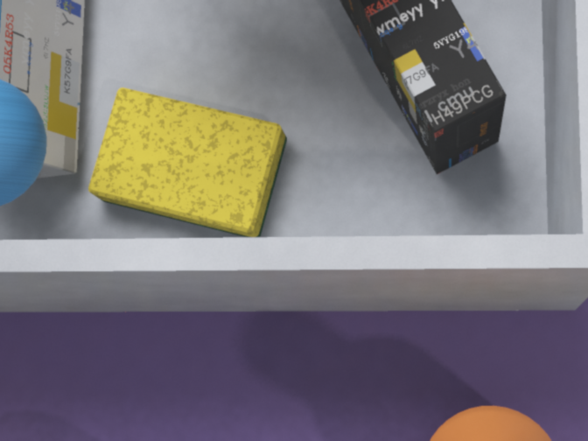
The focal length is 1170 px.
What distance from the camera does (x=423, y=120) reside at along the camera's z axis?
0.580 metres

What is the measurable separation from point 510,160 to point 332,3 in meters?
0.140

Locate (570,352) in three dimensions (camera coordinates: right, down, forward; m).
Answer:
(0.151, 0.072, 0.633)

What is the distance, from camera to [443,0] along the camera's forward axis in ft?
1.889

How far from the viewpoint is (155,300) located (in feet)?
2.003

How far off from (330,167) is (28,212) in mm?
178

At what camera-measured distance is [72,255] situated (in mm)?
502

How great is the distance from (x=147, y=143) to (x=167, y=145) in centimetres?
1.2

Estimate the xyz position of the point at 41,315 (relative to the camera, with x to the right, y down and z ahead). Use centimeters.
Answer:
(-14.5, 5.5, 67.6)

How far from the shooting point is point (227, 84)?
683mm

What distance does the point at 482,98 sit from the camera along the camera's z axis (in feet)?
1.852

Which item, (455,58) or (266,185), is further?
(266,185)

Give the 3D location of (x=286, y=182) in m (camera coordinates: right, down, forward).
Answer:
(-0.004, -0.022, 0.668)

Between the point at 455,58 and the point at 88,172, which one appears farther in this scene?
the point at 88,172

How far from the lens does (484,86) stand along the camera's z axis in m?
0.565

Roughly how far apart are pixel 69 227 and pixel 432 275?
0.858 ft

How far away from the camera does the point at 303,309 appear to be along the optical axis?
0.647 m

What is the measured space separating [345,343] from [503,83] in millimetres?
173

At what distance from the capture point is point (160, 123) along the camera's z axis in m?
0.656

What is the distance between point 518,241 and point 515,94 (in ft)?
0.660
